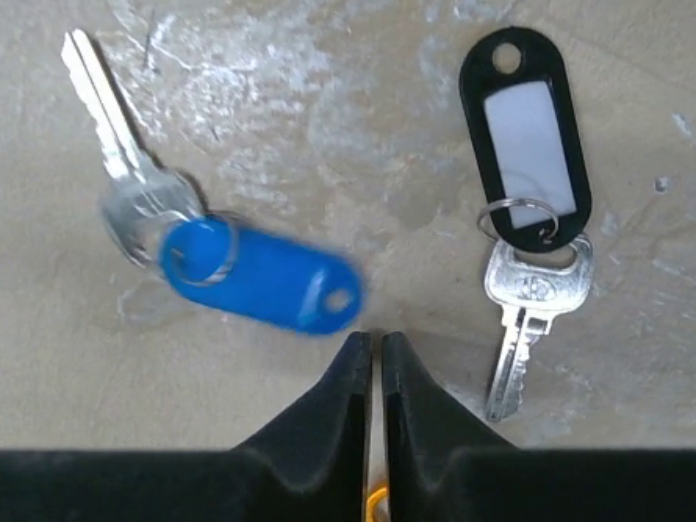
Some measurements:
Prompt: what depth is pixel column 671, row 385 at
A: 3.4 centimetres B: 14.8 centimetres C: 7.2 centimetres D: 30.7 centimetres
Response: B

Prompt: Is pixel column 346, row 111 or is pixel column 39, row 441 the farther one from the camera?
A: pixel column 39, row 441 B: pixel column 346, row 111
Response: A

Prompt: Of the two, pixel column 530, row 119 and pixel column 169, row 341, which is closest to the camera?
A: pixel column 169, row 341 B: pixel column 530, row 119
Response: B

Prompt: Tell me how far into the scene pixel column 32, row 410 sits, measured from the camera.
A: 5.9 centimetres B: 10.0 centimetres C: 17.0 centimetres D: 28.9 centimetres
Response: C

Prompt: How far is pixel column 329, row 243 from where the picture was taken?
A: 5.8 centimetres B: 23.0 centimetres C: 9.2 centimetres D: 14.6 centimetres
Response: D

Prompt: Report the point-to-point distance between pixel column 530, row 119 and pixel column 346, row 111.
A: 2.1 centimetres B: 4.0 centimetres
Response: B

